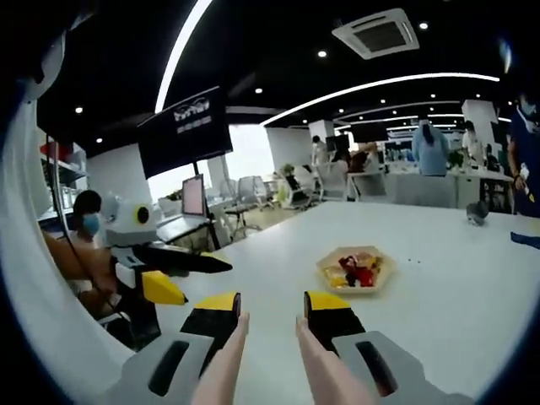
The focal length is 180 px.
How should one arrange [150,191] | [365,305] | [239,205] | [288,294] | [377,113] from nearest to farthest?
[365,305] < [288,294] < [239,205] < [150,191] < [377,113]

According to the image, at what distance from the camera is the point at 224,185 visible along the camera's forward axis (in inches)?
173.70

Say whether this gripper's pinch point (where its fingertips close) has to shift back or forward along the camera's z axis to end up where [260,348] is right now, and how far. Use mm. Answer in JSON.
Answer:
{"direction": "forward", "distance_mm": 130}

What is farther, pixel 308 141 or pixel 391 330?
pixel 308 141

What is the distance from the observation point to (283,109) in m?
4.56

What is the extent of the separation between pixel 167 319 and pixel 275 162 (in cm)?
579.3

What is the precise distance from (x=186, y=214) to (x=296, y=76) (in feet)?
11.94

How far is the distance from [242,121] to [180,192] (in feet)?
11.81

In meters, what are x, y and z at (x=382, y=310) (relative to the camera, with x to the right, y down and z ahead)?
(0.226, 0.210, 0.274)

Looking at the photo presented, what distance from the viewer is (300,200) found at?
2658 millimetres

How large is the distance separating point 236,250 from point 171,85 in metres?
3.43

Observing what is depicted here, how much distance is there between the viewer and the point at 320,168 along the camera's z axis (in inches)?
94.57

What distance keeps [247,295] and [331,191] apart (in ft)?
7.29

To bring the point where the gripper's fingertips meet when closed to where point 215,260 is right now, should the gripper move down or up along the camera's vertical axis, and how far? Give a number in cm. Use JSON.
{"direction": "down", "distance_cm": 2.1}

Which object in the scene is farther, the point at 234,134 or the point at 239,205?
the point at 234,134

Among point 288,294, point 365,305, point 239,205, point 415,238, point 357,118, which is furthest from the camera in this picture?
point 357,118

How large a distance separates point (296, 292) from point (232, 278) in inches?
8.55

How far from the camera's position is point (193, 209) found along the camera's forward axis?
3.119ft

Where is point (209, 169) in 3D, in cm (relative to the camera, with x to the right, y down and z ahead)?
(-181.3, -114.4, 477.9)

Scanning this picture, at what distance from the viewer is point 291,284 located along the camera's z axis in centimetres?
44.7

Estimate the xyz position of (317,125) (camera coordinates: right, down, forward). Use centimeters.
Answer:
(161.6, -306.9, 587.7)

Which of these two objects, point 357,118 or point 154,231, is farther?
point 357,118

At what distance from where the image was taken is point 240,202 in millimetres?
3081

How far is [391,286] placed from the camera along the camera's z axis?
332mm

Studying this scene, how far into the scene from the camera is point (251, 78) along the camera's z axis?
289.8 centimetres

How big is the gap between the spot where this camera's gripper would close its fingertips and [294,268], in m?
0.42

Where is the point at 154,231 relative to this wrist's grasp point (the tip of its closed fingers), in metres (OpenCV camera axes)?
(-0.185, -0.023, 0.091)
